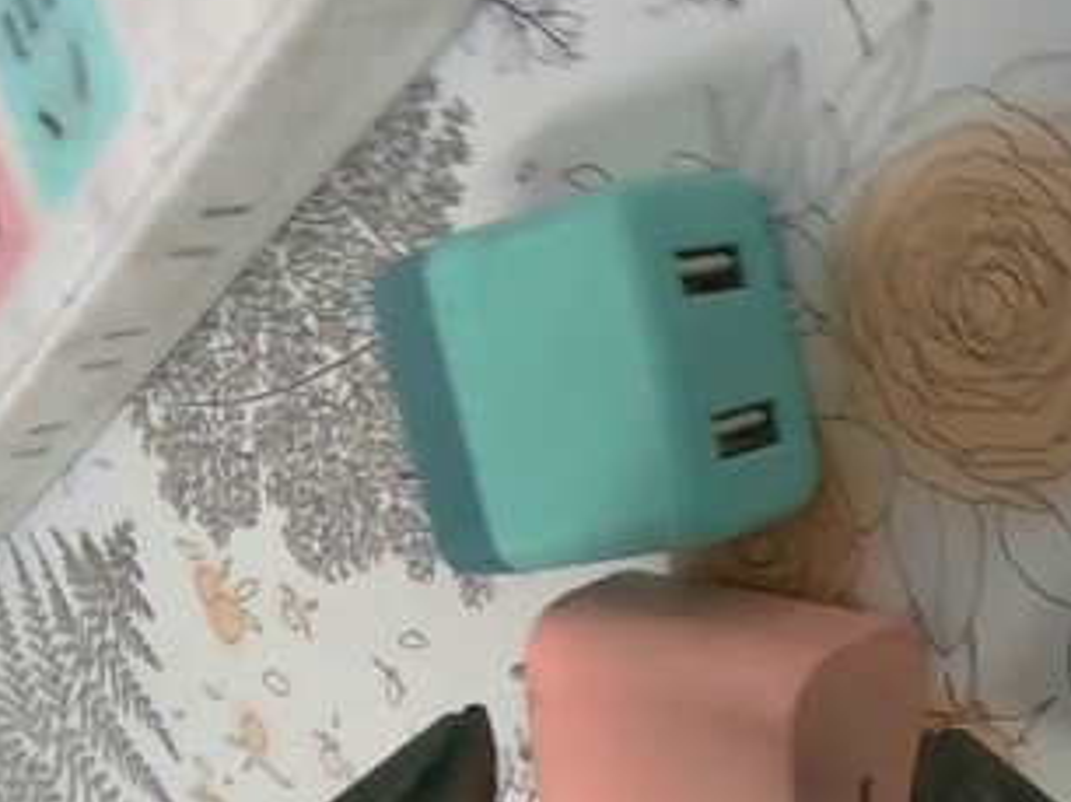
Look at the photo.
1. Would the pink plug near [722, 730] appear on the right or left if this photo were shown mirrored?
left
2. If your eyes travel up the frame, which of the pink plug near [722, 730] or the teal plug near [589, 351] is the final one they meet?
the teal plug
